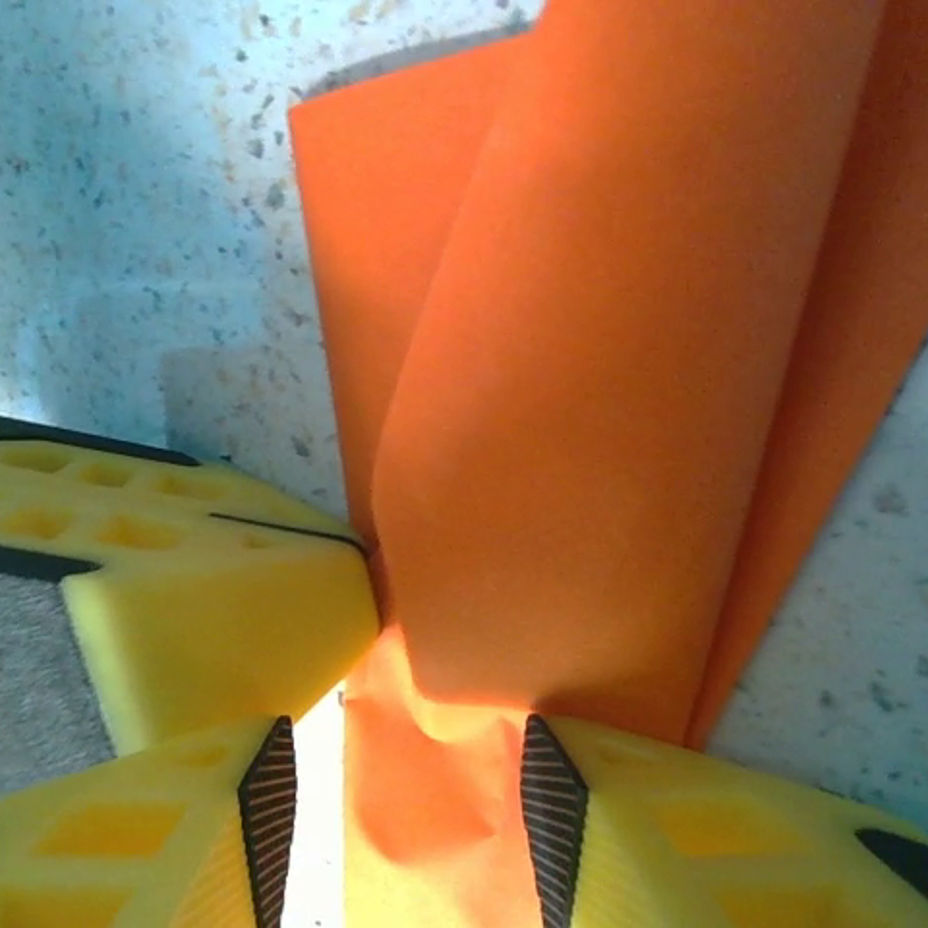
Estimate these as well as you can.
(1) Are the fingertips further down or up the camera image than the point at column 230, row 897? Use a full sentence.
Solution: In the camera image, the fingertips appear further up.
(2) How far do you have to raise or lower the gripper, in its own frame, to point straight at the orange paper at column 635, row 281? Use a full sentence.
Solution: From the hand camera's perspective, the orange paper at column 635, row 281 is offset from the gripper centerline by 5.7cm up.
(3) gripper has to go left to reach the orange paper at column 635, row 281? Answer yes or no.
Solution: No.
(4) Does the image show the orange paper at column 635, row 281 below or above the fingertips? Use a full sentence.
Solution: In the image, the orange paper at column 635, row 281 is above the fingertips.
